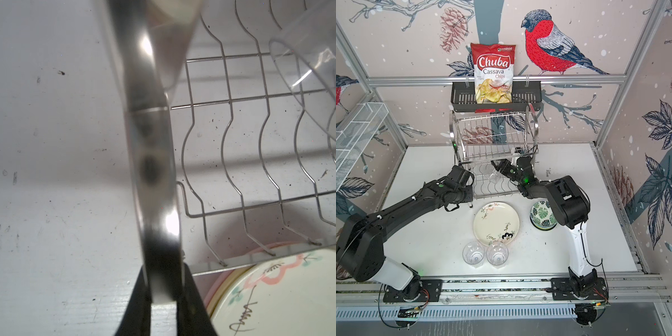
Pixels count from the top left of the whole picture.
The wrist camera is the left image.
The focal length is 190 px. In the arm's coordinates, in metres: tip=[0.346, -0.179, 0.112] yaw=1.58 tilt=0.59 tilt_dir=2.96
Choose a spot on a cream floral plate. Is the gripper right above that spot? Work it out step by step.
Cream floral plate: pixel (304, 293)
Spot straight below the gripper: (148, 228)
Error right in the picture: about 0.141 m
Error up in the picture: about -0.052 m
Picture right, in the arm's axes = (cos(yaw), sin(yaw)) = (cos(1.58), sin(1.58)) = (-0.009, 1.000)
Picture up, in the arm's axes = (-sin(yaw), cos(yaw)) = (-1.000, -0.009)
Move = error right * picture right + error up * picture up = 0.141 * (-0.009, 1.000) + (-0.052) * (-1.000, -0.009) = (0.051, 0.141) m
Goal = tip + move = (0.346, -0.179) + (0.051, 0.141) = (0.397, -0.038) m
Distance to move = sqrt(0.051^2 + 0.141^2) = 0.150 m
Lined up (within 0.02 m)? 0.150 >= 0.02, so no
